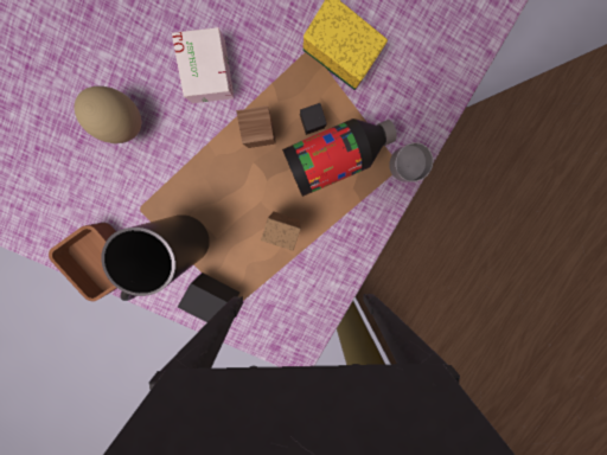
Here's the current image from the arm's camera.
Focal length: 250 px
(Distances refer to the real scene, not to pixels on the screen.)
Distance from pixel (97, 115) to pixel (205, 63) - 140 mm
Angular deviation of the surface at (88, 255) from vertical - 90 deg
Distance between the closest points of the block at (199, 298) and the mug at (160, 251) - 18 mm
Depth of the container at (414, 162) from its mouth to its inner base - 17 mm
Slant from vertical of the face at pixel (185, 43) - 90 deg
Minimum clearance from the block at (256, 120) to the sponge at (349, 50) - 93 mm
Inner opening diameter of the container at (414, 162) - 51 mm
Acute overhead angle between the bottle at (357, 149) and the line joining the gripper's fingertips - 22 deg
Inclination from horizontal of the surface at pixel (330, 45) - 1 deg
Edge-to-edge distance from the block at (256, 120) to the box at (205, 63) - 29 mm
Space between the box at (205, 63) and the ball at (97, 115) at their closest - 62 mm
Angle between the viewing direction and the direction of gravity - 10 deg
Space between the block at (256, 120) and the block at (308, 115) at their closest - 40 mm
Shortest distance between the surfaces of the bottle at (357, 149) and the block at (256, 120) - 16 mm
